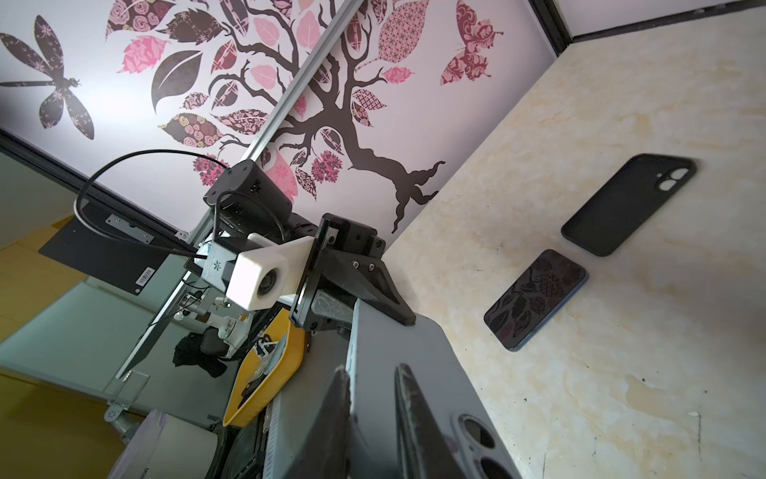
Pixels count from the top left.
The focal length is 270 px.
Relative to the jaws, the side-to-side position of the blue-edged phone @ <537, 298> is 24.1 cm right.
The axial distance from the jaws to the blue-edged phone @ <537, 298> is 23.6 cm.
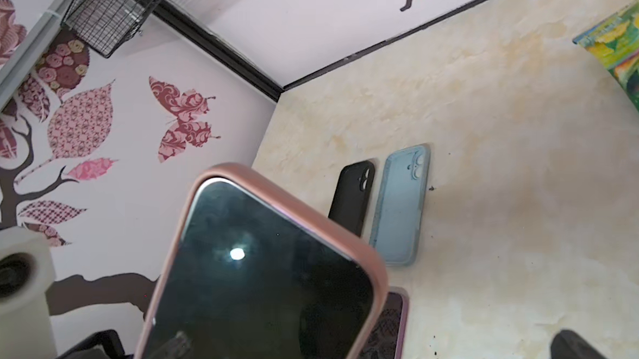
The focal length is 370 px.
Relative to the jaws, the side-to-side position of the blue case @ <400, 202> is 4.4 cm right.
The axial distance from the jaws to the blue case is 33.9 cm.
